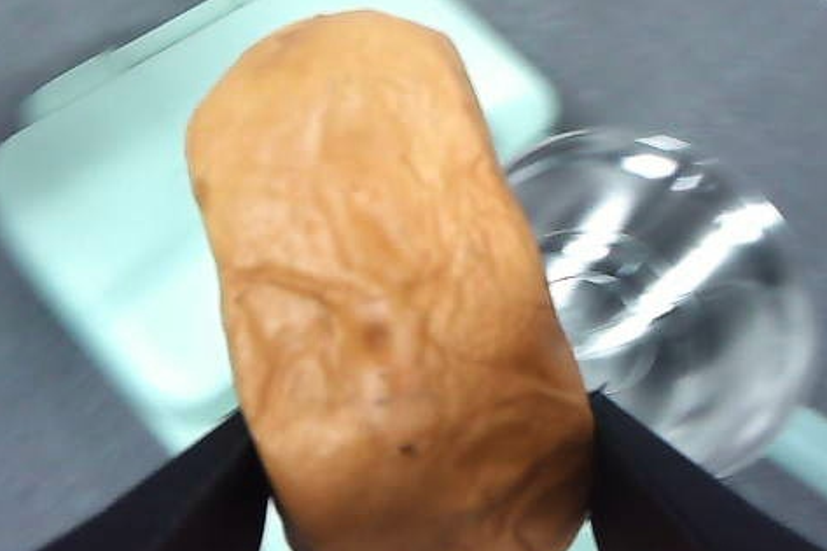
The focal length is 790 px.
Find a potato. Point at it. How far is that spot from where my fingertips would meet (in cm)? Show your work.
Where the fingertips would meet: pixel (431, 421), depth ≈ 12.3 cm
Potato: pixel (385, 305), depth ≈ 10.3 cm
Forward = object depth − fingertip depth = 10.3 − 12.3 = -2.0 cm
Right of the fingertips ≈ -0.6 cm
Down from the fingertips ≈ -2.0 cm
Straight-line distance = √(forward² + right² + down²) = √((-2.0)² + (-0.6)² + (-2.0)²) = 2.9 cm
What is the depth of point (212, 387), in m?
0.337
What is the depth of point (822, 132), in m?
0.568
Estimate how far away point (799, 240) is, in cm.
52.3
